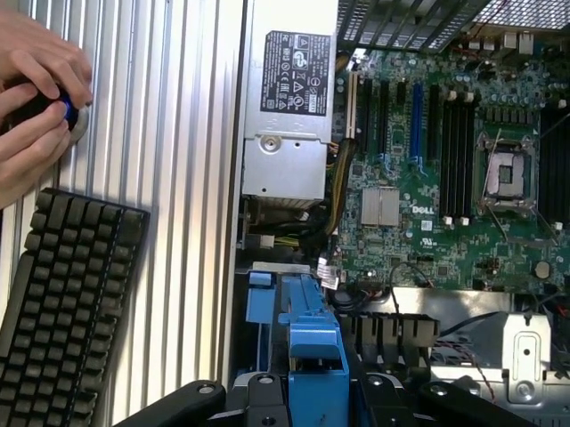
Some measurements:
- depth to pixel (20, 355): 37 centimetres
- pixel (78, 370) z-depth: 38 centimetres
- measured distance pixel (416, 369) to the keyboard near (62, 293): 38 centimetres
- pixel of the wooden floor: wooden floor not visible
